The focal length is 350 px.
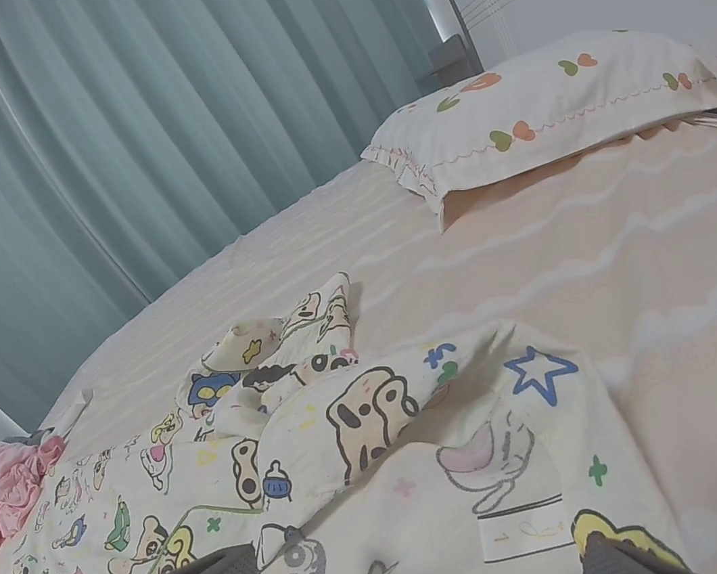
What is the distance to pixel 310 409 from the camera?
5.73 inches

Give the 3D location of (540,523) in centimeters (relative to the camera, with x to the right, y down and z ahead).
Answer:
(5.5, 7.0, 8.1)

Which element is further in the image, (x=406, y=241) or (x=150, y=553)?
(x=406, y=241)

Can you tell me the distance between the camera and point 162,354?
1.743ft

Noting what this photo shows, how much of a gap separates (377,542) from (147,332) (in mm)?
901

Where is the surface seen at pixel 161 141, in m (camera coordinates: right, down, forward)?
(-0.795, -0.611, 1.342)

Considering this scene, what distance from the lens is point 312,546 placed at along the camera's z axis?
115mm

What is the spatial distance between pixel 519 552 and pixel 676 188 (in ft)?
0.873

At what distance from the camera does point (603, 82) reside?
0.302 meters

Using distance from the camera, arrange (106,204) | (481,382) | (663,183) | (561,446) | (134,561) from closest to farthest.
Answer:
(561,446) → (481,382) → (134,561) → (663,183) → (106,204)

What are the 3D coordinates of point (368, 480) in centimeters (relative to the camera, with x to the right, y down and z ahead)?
(0.3, 7.3, 12.0)

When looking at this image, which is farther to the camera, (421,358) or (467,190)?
(467,190)

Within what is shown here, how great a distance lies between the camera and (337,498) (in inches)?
4.85

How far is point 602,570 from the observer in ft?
0.176

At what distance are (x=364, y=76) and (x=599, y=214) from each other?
1412mm

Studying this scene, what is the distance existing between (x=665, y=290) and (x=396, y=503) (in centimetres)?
15.8

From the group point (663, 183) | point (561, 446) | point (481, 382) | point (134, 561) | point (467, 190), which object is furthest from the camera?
point (467, 190)

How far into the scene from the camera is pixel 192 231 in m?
1.500

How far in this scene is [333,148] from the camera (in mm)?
1416

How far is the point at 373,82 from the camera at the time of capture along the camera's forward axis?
1.385m

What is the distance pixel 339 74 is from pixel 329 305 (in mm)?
1373

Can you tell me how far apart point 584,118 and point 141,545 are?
51.8 cm

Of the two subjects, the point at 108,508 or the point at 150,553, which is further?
the point at 108,508
